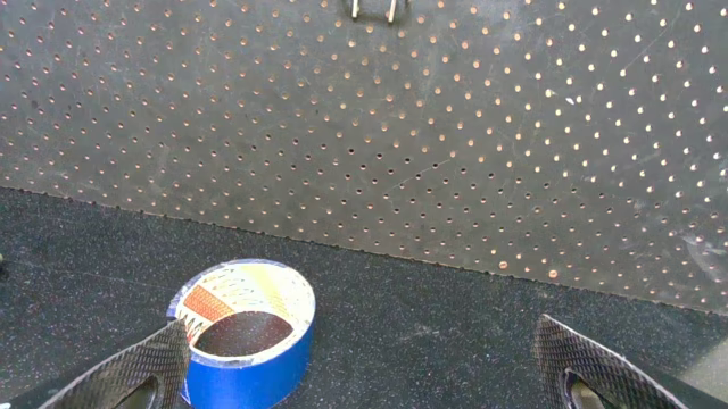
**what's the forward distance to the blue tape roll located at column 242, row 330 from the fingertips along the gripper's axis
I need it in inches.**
The blue tape roll located at column 242, row 330 is 5.0 inches ahead.

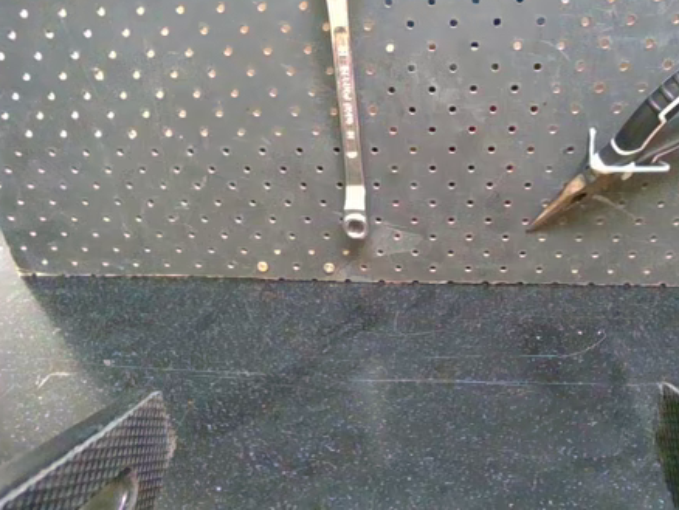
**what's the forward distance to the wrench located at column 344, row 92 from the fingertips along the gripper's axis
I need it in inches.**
The wrench located at column 344, row 92 is 10.0 inches ahead.

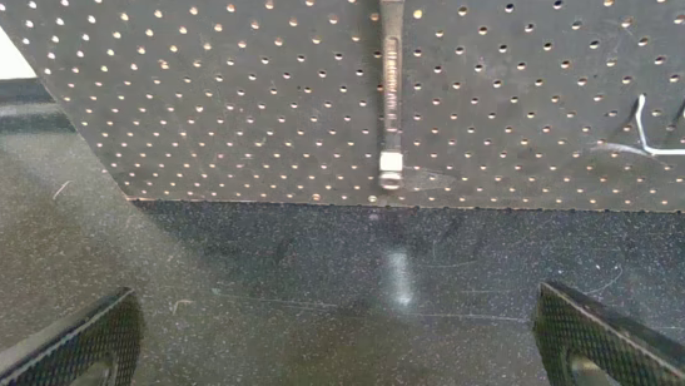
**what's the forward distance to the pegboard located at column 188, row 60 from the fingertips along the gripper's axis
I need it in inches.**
The pegboard located at column 188, row 60 is 8.6 inches ahead.

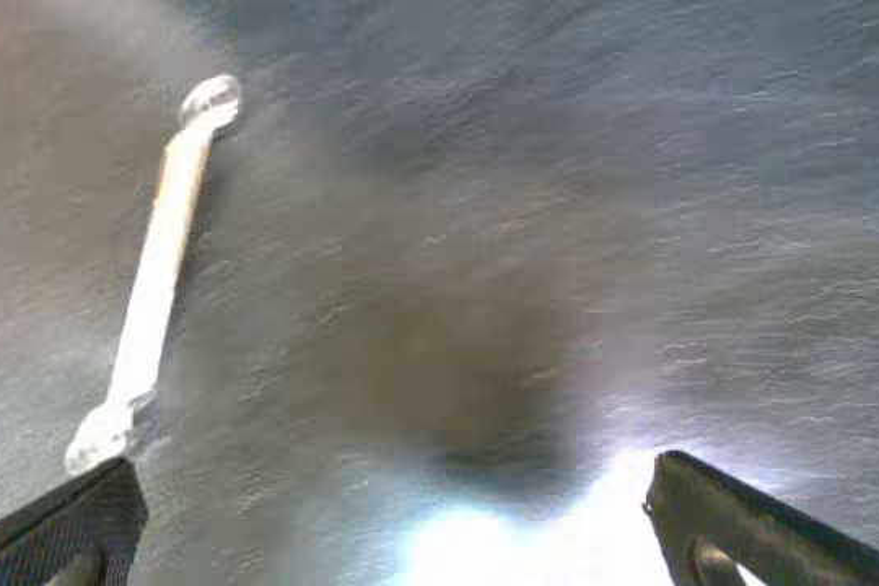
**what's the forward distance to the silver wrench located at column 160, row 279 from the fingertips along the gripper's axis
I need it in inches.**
The silver wrench located at column 160, row 279 is 6.3 inches ahead.

